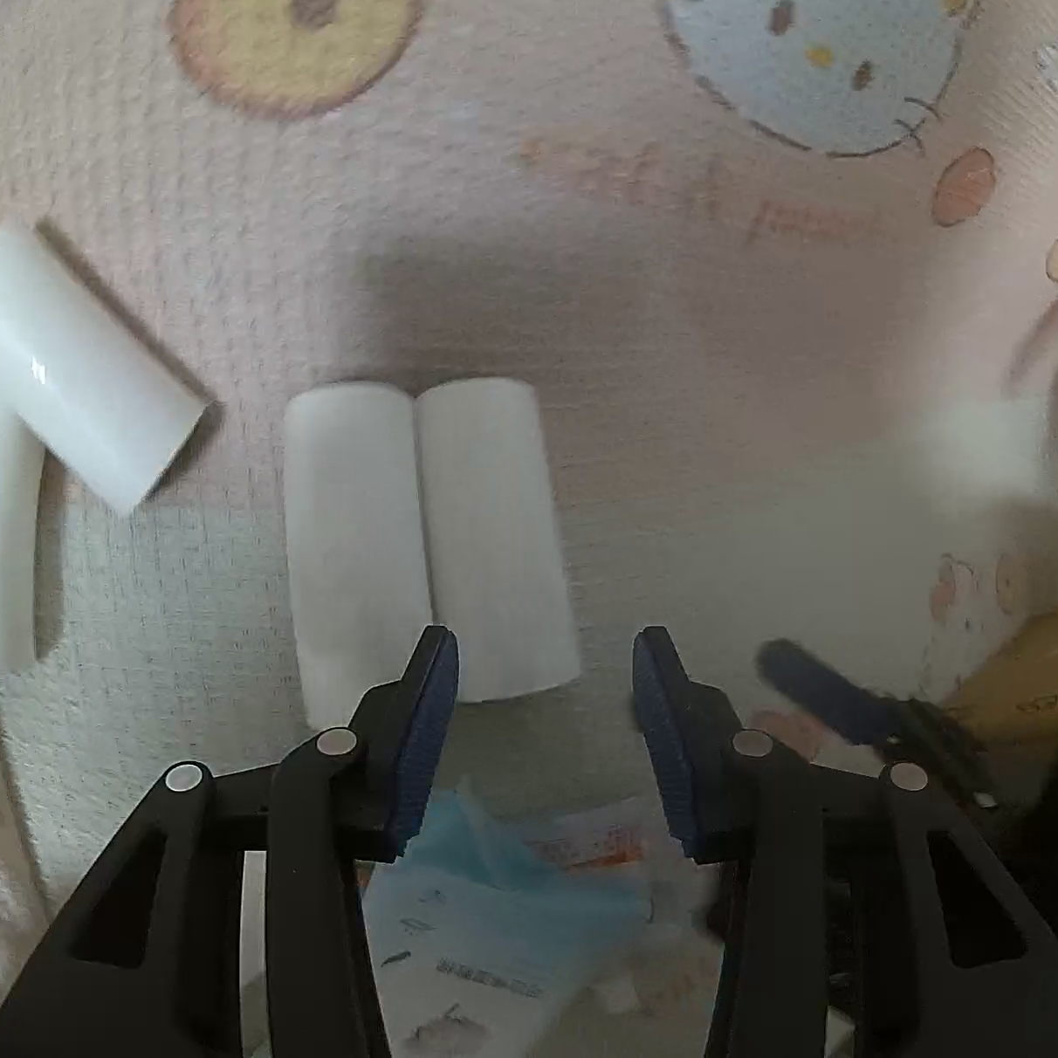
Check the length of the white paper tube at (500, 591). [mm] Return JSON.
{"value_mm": 97}
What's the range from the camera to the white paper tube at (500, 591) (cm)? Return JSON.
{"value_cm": 15.4}
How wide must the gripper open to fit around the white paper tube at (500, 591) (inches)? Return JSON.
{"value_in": 1.6}
